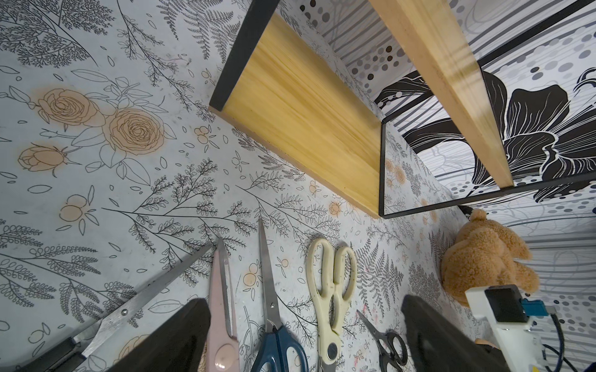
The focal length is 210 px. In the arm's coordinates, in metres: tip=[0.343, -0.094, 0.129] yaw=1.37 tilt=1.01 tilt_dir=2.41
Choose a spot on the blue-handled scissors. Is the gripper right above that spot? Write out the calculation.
Blue-handled scissors: at (278, 340)
Where the gripper would land: (218, 289)
Error right in the image ≈ 0.060 m
Error up in the image ≈ -0.044 m
Image right, in the arm's axes = (cos(yaw), sin(yaw)) = (cos(1.37), sin(1.37)) = (0.199, 0.980)
Image up, in the arm's axes = (-sin(yaw), cos(yaw)) = (-0.980, 0.199)
Move = error right × image right + error up × image up = 0.060 × (0.199, 0.980) + (-0.044) × (-0.980, 0.199) = (0.055, 0.050) m
Goal = tip + move = (0.343, -0.094) + (0.055, 0.050) = (0.398, -0.044) m
Length of the move = √(0.055² + 0.050²) = 0.074 m
Lined up (within 0.02 m)? 0.074 ≥ 0.02, so no
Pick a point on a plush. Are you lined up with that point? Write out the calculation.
Plush: at (476, 262)
Where the gripper would land: (218, 289)
Error right in the image ≈ 0.447 m
Error up in the image ≈ 0.024 m
Image right, in the arm's axes = (cos(yaw), sin(yaw)) = (cos(1.37), sin(1.37)) = (0.199, 0.980)
Image up, in the arm's axes = (-sin(yaw), cos(yaw)) = (-0.980, 0.199)
Move = error right × image right + error up × image up = 0.447 × (0.199, 0.980) + 0.024 × (-0.980, 0.199) = (0.065, 0.443) m
Goal = tip + move = (0.343, -0.094) + (0.065, 0.443) = (0.408, 0.349) m
Length of the move = √(0.065² + 0.443²) = 0.448 m
Lined up (within 0.02 m)? 0.448 ≥ 0.02, so no
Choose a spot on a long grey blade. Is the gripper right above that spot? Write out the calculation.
Long grey blade: at (112, 322)
Where the gripper would land: (218, 289)
Error right in the image ≈ -0.064 m
Error up in the image ≈ -0.016 m
Image right, in the arm's axes = (cos(yaw), sin(yaw)) = (cos(1.37), sin(1.37)) = (0.199, 0.980)
Image up, in the arm's axes = (-sin(yaw), cos(yaw)) = (-0.980, 0.199)
Move = error right × image right + error up × image up = -0.064 × (0.199, 0.980) + (-0.016) × (-0.980, 0.199) = (0.003, -0.066) m
Goal = tip + move = (0.343, -0.094) + (0.003, -0.066) = (0.346, -0.160) m
Length of the move = √(0.003² + (-0.066)²) = 0.066 m
Lined up (within 0.02 m)? 0.066 ≥ 0.02, so no
